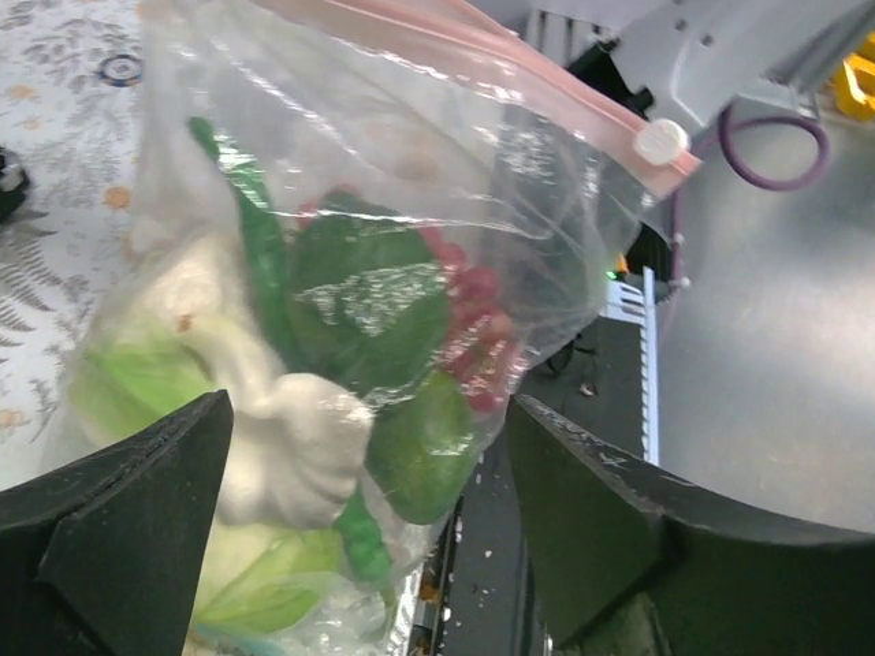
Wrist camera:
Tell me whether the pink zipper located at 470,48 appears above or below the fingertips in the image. above
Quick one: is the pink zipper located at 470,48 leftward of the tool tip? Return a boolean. false
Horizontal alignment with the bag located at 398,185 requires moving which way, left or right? right
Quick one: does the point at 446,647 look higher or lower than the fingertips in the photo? lower
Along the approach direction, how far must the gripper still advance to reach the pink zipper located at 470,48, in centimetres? 9.9
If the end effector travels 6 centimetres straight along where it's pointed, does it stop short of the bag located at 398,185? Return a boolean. true
